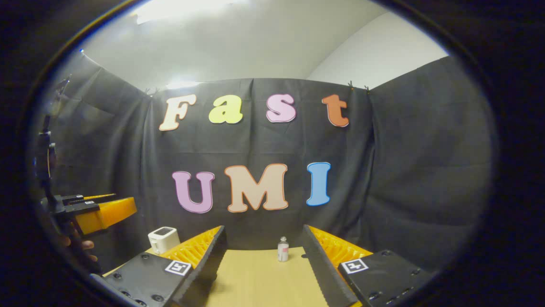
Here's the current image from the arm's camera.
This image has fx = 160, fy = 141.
The z-distance from the camera to the spot at pixel (159, 213) is 753mm.
The z-distance from the camera to the spot at pixel (182, 61) is 1482mm.
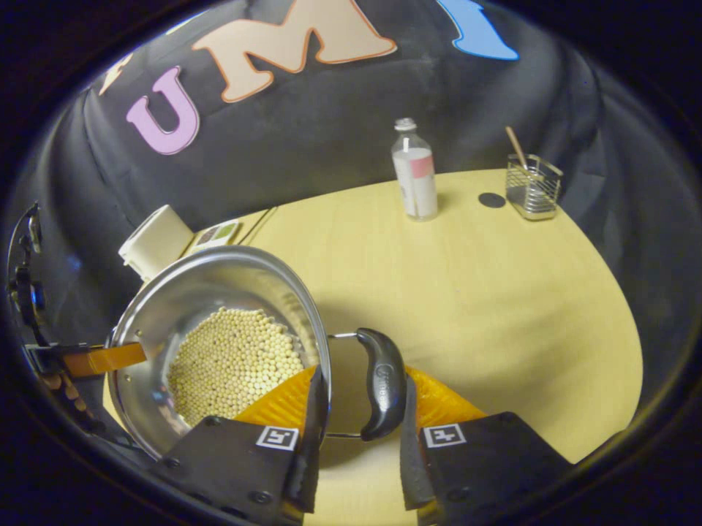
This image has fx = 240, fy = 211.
The z-distance from the camera to the spot at pixel (248, 120) is 388mm.
The z-distance from the camera to the spot at pixel (489, 215) is 350mm.
